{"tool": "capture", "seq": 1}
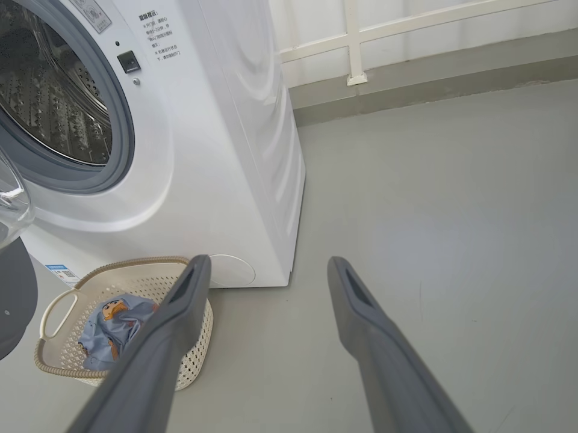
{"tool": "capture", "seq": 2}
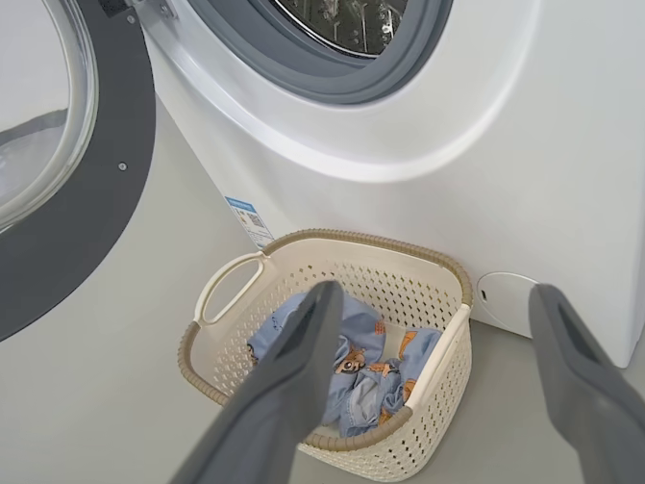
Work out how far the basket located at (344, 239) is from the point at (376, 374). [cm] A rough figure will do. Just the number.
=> 16
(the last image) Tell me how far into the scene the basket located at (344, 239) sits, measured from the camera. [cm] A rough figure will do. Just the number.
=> 55
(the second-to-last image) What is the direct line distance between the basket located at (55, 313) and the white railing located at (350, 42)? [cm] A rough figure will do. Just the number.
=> 110
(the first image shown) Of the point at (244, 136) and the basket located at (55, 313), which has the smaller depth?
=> point at (244, 136)
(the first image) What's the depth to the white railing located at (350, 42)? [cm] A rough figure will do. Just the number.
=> 99
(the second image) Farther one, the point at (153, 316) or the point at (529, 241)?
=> point at (153, 316)
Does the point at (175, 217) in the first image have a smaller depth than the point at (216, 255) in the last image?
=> yes
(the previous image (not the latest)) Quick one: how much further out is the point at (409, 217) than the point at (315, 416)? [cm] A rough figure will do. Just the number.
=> 24
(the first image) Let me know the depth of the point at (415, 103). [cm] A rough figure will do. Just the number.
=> 100
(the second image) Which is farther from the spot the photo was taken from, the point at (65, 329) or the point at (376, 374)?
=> point at (65, 329)
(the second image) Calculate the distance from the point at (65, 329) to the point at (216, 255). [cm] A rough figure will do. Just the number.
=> 25
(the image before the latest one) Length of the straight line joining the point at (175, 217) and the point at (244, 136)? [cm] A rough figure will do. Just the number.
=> 18
